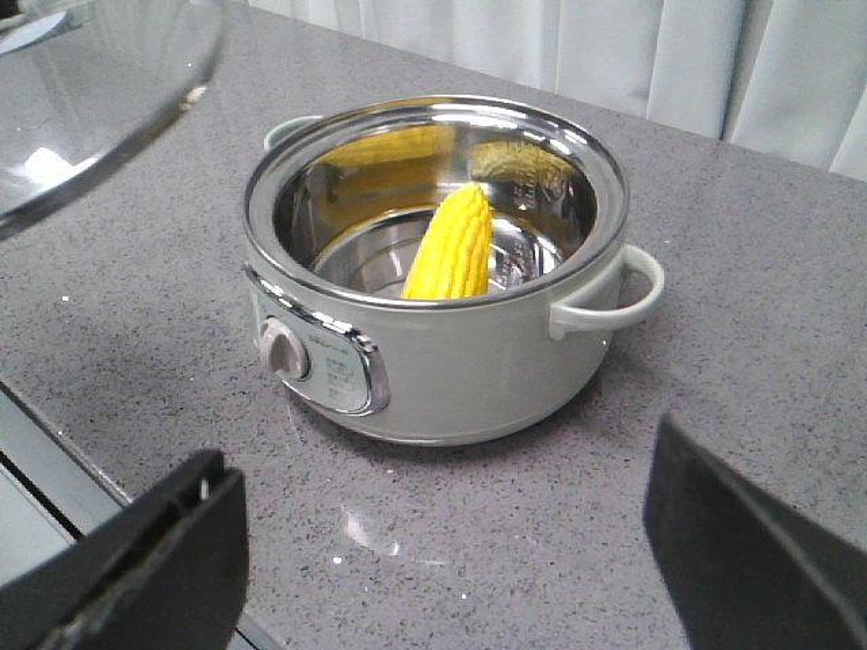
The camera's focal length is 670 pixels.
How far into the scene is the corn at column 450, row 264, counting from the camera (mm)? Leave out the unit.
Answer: 420
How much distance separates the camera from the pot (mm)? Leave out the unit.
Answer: 495
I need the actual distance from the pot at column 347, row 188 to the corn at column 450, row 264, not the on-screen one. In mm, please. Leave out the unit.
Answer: 122
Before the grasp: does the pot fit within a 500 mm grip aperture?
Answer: yes
